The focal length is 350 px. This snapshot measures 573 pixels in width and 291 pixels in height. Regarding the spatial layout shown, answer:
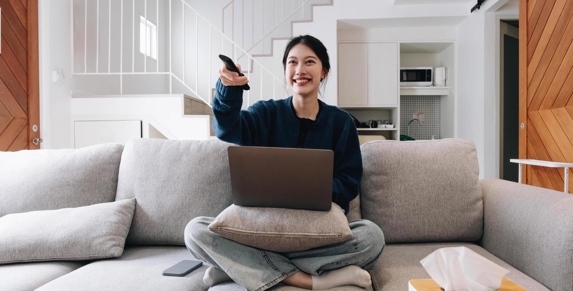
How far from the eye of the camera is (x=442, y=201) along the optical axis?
4.70 ft

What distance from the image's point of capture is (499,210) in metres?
1.35

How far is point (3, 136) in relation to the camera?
2.68 metres

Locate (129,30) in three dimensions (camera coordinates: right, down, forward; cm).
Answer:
(-216, -159, 480)

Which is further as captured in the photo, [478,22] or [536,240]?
[478,22]

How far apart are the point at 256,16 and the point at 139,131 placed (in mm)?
3062

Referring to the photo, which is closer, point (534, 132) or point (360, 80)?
point (534, 132)

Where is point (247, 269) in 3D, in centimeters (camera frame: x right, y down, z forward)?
(-12, 38, 107)

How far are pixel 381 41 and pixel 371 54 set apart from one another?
8.4 inches

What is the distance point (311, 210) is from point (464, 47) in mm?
4024

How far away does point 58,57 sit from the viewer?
320 centimetres

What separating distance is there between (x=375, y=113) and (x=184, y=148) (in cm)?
381

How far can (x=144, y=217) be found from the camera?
1430 millimetres

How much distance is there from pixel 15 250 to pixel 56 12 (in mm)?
2732

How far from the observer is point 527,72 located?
2.91 metres

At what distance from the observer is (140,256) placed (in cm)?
131

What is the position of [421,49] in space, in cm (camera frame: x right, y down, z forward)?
(184, -131, 475)

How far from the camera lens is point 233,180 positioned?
1089 mm

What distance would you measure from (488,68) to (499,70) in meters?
0.13

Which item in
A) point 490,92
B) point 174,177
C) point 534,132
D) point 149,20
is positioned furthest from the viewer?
point 149,20

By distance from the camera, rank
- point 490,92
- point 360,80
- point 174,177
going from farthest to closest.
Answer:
point 360,80
point 490,92
point 174,177

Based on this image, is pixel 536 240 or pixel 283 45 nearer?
pixel 536 240

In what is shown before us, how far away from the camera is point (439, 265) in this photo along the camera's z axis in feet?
2.37
